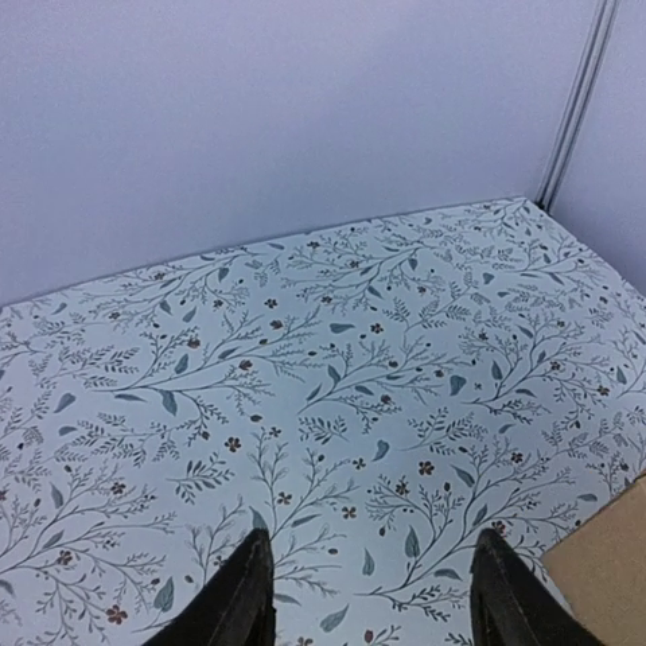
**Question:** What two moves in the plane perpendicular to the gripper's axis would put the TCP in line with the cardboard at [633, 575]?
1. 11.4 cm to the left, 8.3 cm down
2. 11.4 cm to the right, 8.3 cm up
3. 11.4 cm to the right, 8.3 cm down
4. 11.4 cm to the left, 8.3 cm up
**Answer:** 3

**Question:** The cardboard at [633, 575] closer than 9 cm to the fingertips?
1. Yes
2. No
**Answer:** 2

